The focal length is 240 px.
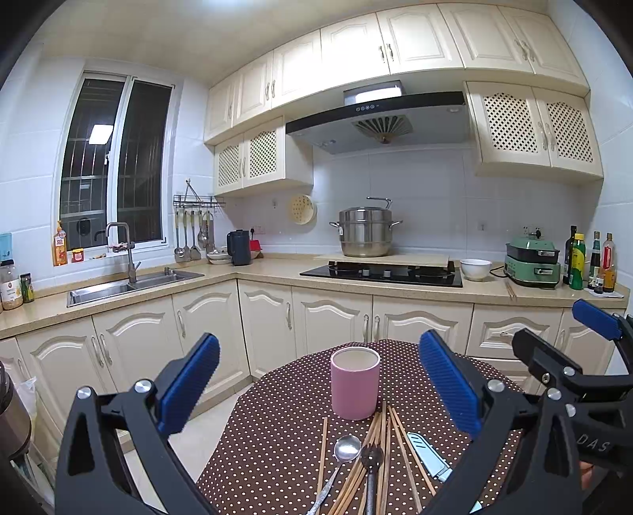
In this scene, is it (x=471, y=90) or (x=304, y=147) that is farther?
(x=304, y=147)

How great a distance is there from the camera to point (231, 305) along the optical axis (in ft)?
4.42

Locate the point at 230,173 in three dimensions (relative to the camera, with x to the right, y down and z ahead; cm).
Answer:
(-66.8, -69.7, 168.3)

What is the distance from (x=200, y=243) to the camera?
5.663ft

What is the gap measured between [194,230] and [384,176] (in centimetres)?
141.8

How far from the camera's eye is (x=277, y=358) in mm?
1314

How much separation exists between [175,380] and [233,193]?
6.216 feet

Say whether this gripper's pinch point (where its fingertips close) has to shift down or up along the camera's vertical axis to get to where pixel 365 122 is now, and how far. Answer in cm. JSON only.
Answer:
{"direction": "up", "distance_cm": 77.3}

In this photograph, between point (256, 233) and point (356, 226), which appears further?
point (256, 233)

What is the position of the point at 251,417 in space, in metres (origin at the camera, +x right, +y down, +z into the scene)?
(-0.119, 0.273, 0.364)

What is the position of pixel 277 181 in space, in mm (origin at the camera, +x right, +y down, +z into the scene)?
(-260, -539, 1498)

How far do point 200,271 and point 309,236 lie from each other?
2.654 ft

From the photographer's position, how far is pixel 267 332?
4.327 feet

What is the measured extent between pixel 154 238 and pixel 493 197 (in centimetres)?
223.8

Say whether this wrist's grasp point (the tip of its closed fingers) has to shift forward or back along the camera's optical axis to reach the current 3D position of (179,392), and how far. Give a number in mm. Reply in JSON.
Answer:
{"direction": "back", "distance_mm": 60}

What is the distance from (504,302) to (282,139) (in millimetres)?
1466

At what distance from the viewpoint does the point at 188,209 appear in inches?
63.68

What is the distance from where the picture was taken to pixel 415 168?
131.0 centimetres

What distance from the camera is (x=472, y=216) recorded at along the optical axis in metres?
1.18

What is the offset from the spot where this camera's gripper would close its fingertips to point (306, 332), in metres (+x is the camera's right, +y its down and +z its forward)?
(-0.058, 0.301, 1.042)

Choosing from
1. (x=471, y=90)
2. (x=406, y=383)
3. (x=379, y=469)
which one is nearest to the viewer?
(x=379, y=469)

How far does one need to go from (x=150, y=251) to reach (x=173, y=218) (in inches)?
12.00

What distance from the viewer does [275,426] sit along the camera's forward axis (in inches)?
13.52

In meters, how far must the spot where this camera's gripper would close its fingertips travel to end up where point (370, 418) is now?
0.34

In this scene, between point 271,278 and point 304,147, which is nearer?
point 271,278

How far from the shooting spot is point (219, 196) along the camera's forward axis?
181.8cm

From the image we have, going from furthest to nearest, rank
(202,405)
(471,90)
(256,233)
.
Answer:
(256,233)
(202,405)
(471,90)
